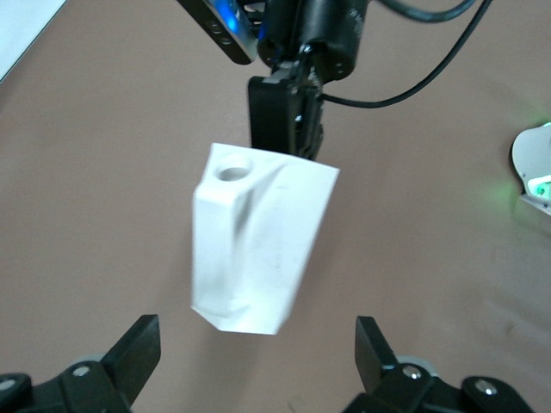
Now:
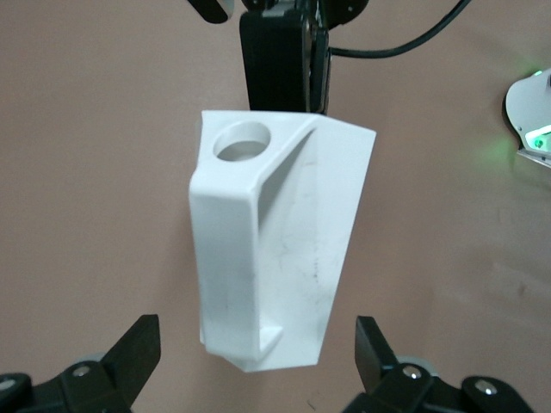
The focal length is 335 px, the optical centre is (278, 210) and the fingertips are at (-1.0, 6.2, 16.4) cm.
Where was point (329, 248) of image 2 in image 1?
[291, 248]
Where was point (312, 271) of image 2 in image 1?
[276, 263]
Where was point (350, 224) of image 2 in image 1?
[310, 235]
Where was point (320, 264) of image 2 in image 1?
[283, 259]
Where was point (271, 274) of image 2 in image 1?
[244, 262]
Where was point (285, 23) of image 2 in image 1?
[277, 89]
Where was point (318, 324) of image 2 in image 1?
[278, 304]
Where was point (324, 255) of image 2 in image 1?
[286, 253]
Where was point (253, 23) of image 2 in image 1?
[257, 86]
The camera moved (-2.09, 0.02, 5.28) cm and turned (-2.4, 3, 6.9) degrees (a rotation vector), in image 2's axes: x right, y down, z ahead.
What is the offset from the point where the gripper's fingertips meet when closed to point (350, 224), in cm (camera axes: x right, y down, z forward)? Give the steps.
In image 1: (310, 235)
Lens distortion: small
With the camera's turn undone = (310, 235) rotated by (2.4, -3, -6.9) degrees = (294, 218)
Disparity in x = 294 − 350 = -56 px
Pixels from centre = 294 − 278 = 16 px
Depth = (focal length × move right − pixels from centre × move ahead) / disparity = (335 × (-2.09) − 16 × 5.28) / (-56) = (-700.15 − 84.48) / (-56) = -784.63 / (-56) = 14.0 cm
Right of the camera = (x − centre x) × depth / focal length = (350 − 278) × 14.0 / 335 = 3.0 cm
Down from the camera = (y − centre y) × depth / focal length = (224 − 210) × 14.0 / 335 = 0.6 cm
From the fingertips = (right, down, depth) − fingertips = (3.0, 0.6, 14.0) − (-1.0, 6.2, 16.4) = (4.0, -5.6, -2.4) cm
Between the fingers? no
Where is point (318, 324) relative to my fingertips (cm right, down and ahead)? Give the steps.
In image 1: (278, 304)
Lens distortion: small
With the camera's turn undone = (278, 304) rotated by (2.4, -3, -6.9) degrees = (271, 289)
Disparity in x = 271 − 318 = -47 px
Pixels from centre = 271 − 278 = -7 px
Depth = (focal length × move right − pixels from centre × move ahead) / disparity = (335 × (-2.09) − (-7) × 5.28) / (-47) = (-700.15 − (-36.96)) / (-47) = -663.19 / (-47) = 14.1 cm
Right of the camera = (x − centre x) × depth / focal length = (318 − 278) × 14.1 / 335 = 1.7 cm
Down from the camera = (y − centre y) × depth / focal length = (324 − 210) × 14.1 / 335 = 4.8 cm
From the fingertips = (right, down, depth) − fingertips = (1.7, 4.8, 14.1) − (-1.0, 6.2, 16.4) = (2.7, -1.4, -2.3) cm
Between the fingers? maybe
